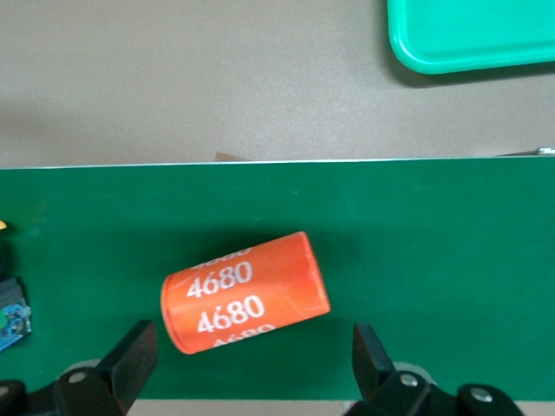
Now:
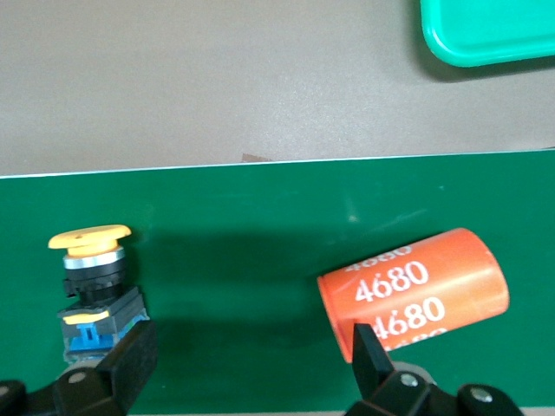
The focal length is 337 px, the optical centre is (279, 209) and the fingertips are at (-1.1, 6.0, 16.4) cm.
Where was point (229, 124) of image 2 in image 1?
[204, 123]
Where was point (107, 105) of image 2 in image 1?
[86, 101]
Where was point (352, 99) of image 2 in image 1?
[323, 101]
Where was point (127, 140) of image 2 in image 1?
[105, 136]
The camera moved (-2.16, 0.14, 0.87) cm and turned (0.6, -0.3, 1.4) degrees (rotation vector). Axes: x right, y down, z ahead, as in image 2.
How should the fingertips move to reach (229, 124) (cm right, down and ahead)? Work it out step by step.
Same point in image 1: (204, 123)
Lens distortion: small
Without the rotation = (204, 123) rotated by (-0.6, 0.3, -1.4) degrees = (204, 129)
Parallax in x = 204 − 229 = -25 px
Pixels from centre = 204 − 279 = -75 px
Depth = (focal length × move right − pixels from centre × move ahead) ÷ parallax = (337 × (-2.16) − (-75) × 0.87) ÷ (-25) = (-727.92 − (-65.25)) ÷ (-25) = -662.67 ÷ (-25) = 26.5 cm
Right of the camera = (x − centre x) × depth ÷ focal length = (229 − 279) × 26.5 ÷ 337 = -3.9 cm
Down from the camera = (y − centre y) × depth ÷ focal length = (124 − 209) × 26.5 ÷ 337 = -6.7 cm
Offset = (right, down, depth) − fingertips = (-3.9, -6.7, 26.5) − (-1.1, 6.0, 16.4) = (-2.8, -12.7, 10.1) cm
Between the fingers? no
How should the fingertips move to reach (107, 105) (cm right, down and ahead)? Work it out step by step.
Same point in image 1: (86, 101)
Lens distortion: small
Without the rotation = (86, 101) rotated by (-0.6, 0.3, -1.4) degrees = (86, 110)
Parallax in x = 86 − 107 = -21 px
Pixels from centre = 86 − 279 = -193 px
Depth = (focal length × move right − pixels from centre × move ahead) ÷ parallax = (337 × (-2.16) − (-193) × 0.87) ÷ (-21) = (-727.92 − (-167.91)) ÷ (-21) = -560.01 ÷ (-21) = 26.7 cm
Right of the camera ≈ -13.8 cm
Down from the camera ≈ -8.3 cm
Offset = (right, down, depth) − fingertips = (-13.8, -8.3, 26.7) − (-1.1, 6.0, 16.4) = (-12.7, -14.3, 10.3) cm
Between the fingers? no
